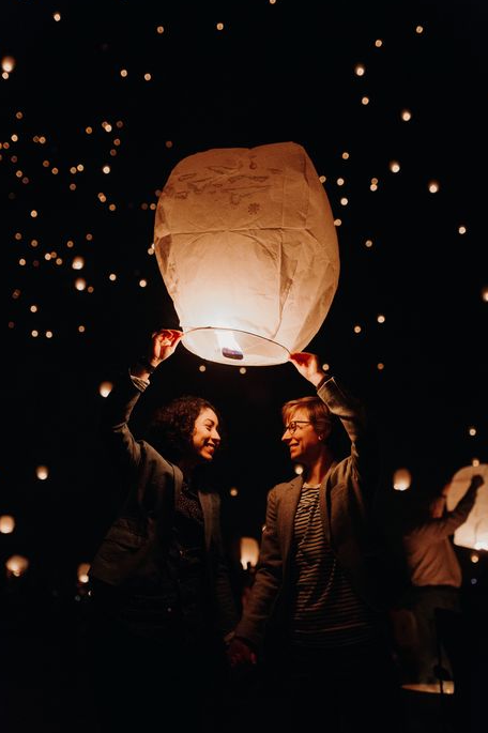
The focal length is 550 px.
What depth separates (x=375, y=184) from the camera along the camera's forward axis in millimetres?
4856

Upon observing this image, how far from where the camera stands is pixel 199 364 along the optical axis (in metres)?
5.91

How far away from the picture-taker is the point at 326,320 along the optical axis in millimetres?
5855

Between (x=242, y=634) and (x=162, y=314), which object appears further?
(x=162, y=314)

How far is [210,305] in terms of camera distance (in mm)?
1475

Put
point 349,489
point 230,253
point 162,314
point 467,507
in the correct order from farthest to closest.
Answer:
point 162,314 → point 467,507 → point 349,489 → point 230,253

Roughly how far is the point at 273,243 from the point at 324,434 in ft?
2.97

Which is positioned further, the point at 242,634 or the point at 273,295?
the point at 242,634

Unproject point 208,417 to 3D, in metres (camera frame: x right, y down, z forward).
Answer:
(-0.14, 0.20, 2.18)

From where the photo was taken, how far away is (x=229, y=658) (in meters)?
1.83

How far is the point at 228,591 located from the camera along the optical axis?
202 centimetres

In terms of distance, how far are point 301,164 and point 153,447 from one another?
3.71 feet

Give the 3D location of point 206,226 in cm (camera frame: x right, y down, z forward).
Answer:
(-10, -37, 147)

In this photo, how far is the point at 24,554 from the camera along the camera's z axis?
704 cm

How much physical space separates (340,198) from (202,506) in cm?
385

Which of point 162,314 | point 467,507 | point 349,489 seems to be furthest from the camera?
point 162,314

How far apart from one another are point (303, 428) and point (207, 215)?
93 centimetres

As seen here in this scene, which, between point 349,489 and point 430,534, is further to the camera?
point 430,534

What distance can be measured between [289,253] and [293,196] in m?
0.16

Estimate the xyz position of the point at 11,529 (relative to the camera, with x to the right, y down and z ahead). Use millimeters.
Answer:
(-2659, 1858, 6341)

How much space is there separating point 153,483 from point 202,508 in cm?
23

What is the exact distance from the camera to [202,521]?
1.95 meters

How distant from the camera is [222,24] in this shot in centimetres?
419
